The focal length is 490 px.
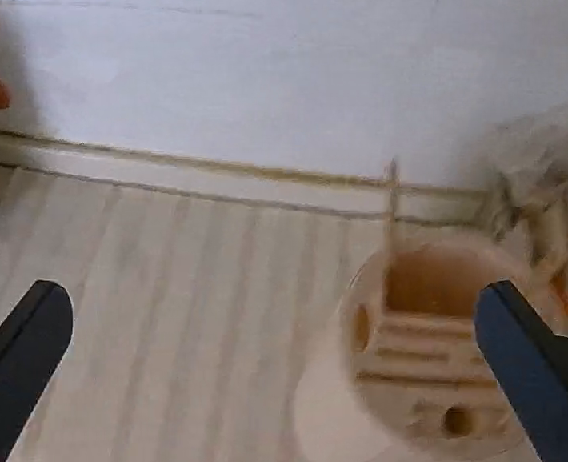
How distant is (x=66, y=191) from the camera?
0.531 meters

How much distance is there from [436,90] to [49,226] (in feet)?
1.396

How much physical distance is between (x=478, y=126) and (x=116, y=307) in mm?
392

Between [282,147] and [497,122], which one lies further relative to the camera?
[282,147]

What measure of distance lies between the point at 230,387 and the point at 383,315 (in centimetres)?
21.7

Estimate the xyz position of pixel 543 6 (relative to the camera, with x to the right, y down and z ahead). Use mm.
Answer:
(207, -165, 315)

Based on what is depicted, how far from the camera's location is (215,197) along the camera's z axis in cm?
54.3

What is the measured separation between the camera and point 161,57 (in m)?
0.403

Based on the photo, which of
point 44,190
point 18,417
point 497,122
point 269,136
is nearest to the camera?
point 18,417

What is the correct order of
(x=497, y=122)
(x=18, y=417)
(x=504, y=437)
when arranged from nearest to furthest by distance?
(x=18, y=417), (x=504, y=437), (x=497, y=122)

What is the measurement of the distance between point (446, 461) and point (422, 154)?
320mm

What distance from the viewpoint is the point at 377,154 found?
1.580ft

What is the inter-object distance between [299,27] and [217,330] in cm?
28.5

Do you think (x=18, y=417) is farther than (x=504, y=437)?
No

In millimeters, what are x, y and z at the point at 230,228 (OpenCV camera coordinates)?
(-57, -2, 525)

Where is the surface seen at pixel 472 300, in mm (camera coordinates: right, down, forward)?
(125, 50, 310)

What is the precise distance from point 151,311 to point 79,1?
0.969ft

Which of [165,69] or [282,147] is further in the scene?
[282,147]

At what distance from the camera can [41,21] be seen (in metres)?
0.376

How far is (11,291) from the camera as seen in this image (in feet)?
1.498

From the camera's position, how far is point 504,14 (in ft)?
1.076

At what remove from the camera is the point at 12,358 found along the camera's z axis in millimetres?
79

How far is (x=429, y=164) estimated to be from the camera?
1.593 ft
